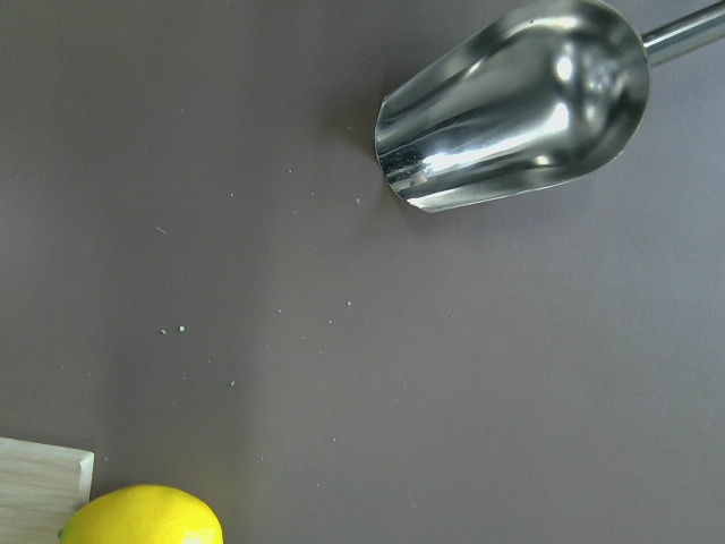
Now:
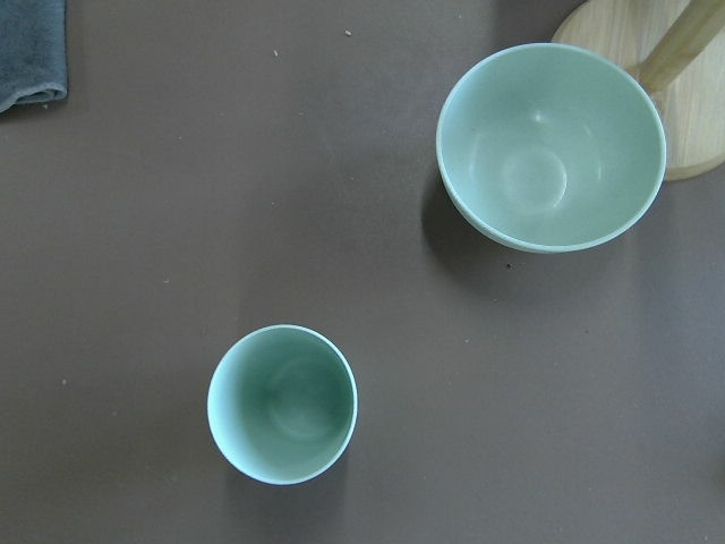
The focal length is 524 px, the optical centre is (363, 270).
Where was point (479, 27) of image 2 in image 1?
out of view
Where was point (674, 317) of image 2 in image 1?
out of view
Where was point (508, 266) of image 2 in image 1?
out of view
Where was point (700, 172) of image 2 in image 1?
out of view
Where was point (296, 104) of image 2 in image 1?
out of view
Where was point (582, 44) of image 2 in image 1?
out of view
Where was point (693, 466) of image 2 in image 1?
[293, 100]
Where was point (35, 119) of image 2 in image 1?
out of view
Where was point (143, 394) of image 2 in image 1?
out of view
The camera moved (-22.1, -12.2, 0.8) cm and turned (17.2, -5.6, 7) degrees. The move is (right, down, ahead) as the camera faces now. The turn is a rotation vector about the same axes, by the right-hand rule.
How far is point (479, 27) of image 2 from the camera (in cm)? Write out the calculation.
Match in image 1: out of view, so can't triangulate
Depth ~ 39.5 cm
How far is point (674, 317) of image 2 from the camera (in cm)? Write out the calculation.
Match in image 1: out of view, so can't triangulate
Depth ~ 34.3 cm
